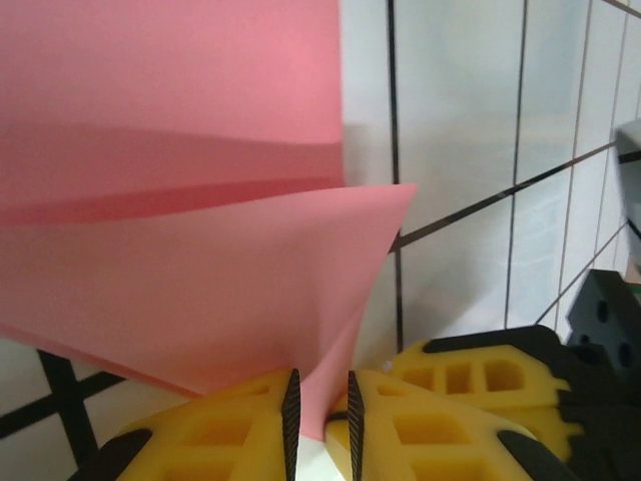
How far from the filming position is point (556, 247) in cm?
26.7

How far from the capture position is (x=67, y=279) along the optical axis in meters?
0.061

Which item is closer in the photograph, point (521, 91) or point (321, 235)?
point (321, 235)

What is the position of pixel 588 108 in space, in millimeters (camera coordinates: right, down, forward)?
(183, -91, 266)

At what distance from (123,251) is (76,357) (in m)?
0.021

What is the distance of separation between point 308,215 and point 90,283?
0.156ft

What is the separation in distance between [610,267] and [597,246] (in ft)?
0.286

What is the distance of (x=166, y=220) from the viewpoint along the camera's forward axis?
7.1 cm

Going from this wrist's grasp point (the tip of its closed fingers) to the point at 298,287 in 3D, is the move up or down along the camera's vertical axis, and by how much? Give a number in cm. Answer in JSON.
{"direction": "up", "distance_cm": 2.4}

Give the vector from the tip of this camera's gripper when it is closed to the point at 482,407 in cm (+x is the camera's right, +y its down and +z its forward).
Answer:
(4.1, 0.9, 0.9)

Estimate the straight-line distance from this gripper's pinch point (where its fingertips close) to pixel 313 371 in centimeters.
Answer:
1.4

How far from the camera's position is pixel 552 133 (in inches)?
8.81

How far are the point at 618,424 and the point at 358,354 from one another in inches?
2.68

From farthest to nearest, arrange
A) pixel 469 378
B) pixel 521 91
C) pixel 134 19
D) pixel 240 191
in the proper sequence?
pixel 521 91
pixel 469 378
pixel 240 191
pixel 134 19

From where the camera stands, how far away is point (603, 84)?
11.13 inches

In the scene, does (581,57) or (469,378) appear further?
(581,57)

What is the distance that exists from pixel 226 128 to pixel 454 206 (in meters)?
0.105

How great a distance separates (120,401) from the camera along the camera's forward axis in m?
0.077

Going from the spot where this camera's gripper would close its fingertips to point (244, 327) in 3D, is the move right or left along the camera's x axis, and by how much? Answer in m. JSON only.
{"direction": "left", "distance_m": 0.017}

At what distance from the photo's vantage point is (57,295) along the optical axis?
6.1 centimetres

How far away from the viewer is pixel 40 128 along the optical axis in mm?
61

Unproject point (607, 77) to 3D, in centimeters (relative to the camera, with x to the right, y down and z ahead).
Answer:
(21.2, -12.1, 28.8)

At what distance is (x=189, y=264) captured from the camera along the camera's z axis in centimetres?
7.4

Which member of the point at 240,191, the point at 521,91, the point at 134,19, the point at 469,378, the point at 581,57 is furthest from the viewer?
the point at 581,57

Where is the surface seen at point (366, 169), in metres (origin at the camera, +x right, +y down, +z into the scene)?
(0.014, -0.021, 0.116)

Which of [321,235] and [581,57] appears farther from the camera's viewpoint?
[581,57]
